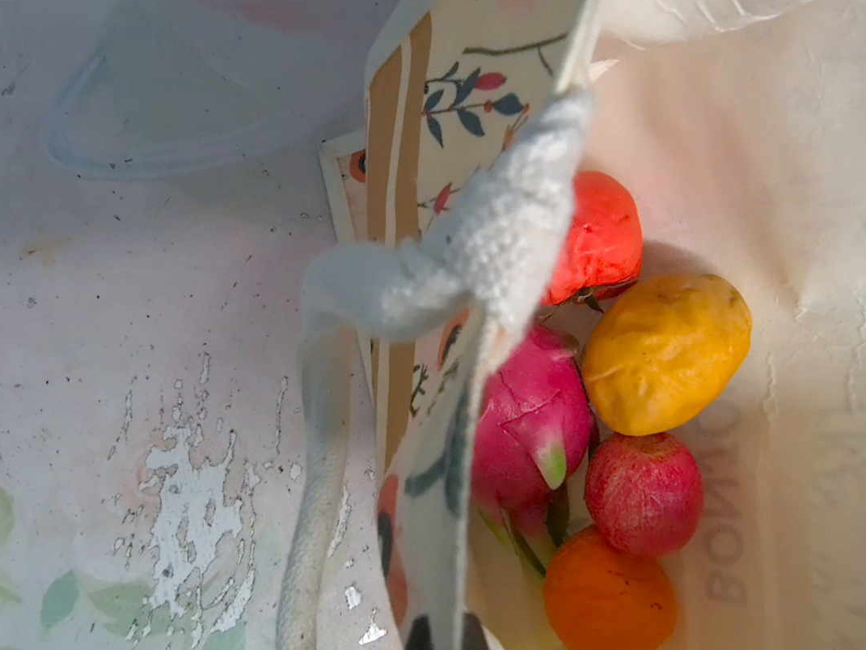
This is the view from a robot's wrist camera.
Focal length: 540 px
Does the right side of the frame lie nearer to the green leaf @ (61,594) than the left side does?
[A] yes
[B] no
[B]
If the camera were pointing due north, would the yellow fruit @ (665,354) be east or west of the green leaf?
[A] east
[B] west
[A]
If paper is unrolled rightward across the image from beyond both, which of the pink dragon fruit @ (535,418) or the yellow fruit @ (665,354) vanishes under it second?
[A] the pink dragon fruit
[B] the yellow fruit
[B]
